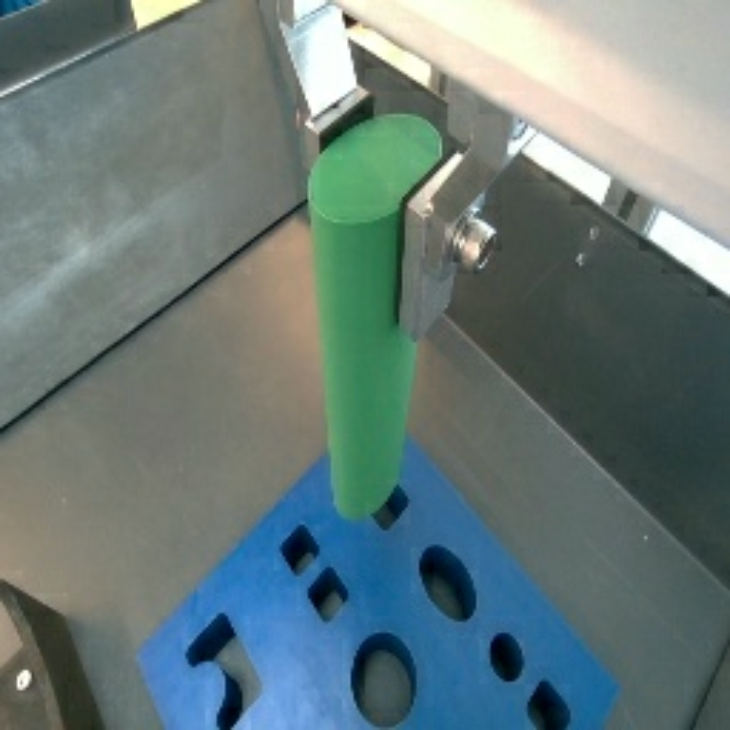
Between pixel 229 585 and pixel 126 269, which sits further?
pixel 126 269

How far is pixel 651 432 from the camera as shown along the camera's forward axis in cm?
36.8

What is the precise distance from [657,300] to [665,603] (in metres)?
0.18

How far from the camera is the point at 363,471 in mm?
185

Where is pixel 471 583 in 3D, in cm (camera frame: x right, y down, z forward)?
(8.3, 11.8, 32.0)

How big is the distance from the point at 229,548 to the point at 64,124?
1.162 feet

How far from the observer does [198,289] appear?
0.52 meters

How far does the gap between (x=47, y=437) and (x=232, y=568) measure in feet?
0.81

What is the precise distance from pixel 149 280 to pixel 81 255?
2.68 inches

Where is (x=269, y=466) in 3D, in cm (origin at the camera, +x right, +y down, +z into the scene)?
(-8.2, 7.1, 41.7)

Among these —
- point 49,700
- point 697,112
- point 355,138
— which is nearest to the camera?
point 697,112

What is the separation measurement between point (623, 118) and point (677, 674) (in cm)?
39.2

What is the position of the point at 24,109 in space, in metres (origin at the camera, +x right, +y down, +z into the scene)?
(-0.316, -0.182, 0.419)

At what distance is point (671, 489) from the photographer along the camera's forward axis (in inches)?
14.51

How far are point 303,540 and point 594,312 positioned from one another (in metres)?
0.28

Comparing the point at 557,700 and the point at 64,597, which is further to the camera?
the point at 64,597

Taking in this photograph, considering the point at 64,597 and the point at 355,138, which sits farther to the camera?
the point at 64,597

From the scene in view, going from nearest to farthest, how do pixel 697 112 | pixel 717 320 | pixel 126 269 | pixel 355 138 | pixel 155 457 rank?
pixel 697 112
pixel 355 138
pixel 717 320
pixel 155 457
pixel 126 269

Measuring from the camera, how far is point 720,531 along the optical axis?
35.1cm

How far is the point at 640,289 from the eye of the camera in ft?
1.12

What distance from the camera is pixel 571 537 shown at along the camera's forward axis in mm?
381

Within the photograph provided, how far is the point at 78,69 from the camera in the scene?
43.6 centimetres

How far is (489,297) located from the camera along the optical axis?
44.8 centimetres
